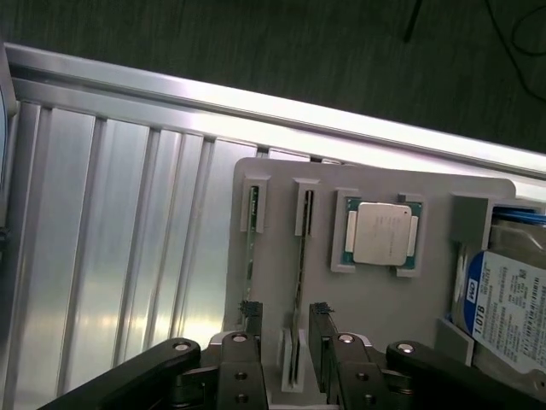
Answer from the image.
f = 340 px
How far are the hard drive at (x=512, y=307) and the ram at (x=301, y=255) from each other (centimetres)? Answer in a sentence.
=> Measured point to point, the hard drive at (x=512, y=307) and the ram at (x=301, y=255) are 12.7 cm apart.
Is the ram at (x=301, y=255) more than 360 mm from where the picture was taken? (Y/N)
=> N
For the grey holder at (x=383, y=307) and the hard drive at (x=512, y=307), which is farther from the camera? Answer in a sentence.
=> As for the grey holder at (x=383, y=307) and the hard drive at (x=512, y=307), the farther away is the grey holder.
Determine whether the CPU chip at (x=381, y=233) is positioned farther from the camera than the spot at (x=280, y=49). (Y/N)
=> N
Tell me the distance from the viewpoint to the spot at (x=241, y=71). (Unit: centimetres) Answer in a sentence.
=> The distance between the lens and the spot at (x=241, y=71) is 105.2 cm.
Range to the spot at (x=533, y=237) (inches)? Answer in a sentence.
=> Along the camera's viewing axis, the spot at (x=533, y=237) is 7.0 in out.
